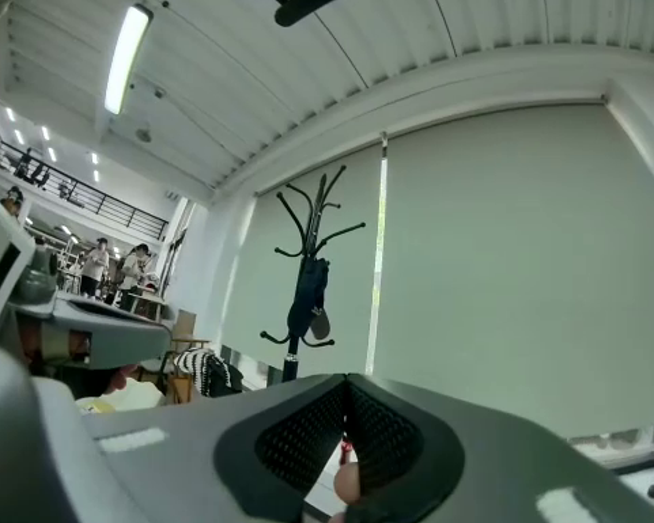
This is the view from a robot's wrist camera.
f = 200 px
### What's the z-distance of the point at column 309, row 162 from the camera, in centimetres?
about 187 centimetres

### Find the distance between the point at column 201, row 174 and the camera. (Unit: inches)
about 108 inches

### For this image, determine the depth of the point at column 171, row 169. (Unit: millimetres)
about 2575 millimetres

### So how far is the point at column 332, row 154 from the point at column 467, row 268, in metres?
about 1.46 metres

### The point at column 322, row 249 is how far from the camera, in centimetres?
about 145 centimetres

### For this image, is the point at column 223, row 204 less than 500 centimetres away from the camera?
yes

